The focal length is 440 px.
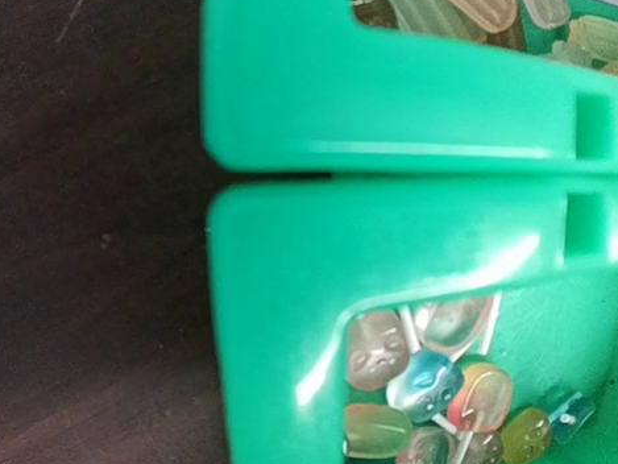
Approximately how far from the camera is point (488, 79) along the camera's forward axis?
0.126 feet

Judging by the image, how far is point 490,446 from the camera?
134 millimetres

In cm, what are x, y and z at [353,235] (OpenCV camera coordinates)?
(0.4, 0.0, 4.1)

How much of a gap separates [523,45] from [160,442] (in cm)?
16.6

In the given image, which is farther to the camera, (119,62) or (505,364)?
(505,364)

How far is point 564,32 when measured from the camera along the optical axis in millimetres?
118

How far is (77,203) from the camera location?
0.357 feet

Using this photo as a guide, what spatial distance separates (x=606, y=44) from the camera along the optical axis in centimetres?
12.1

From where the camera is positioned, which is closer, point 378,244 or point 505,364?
point 378,244

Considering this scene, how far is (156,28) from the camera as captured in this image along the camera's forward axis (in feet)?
0.34

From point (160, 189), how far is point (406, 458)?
109 mm

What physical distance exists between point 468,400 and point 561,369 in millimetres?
48

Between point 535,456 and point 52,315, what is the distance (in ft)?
0.58

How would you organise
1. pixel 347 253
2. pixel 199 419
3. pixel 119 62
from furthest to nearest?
pixel 199 419 → pixel 119 62 → pixel 347 253

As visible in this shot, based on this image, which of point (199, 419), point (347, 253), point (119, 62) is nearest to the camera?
point (347, 253)

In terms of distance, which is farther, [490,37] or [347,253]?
[490,37]

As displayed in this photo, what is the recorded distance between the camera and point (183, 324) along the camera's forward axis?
120 millimetres

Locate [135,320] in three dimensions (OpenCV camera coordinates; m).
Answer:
(-0.049, 0.025, 0.118)

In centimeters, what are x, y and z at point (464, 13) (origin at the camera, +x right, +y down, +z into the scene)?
(4.3, -5.9, 10.7)

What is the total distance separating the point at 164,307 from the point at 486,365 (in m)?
0.10

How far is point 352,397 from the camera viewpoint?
11.7 cm

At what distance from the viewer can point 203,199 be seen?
0.12 meters

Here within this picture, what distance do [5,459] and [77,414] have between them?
4.1 cm
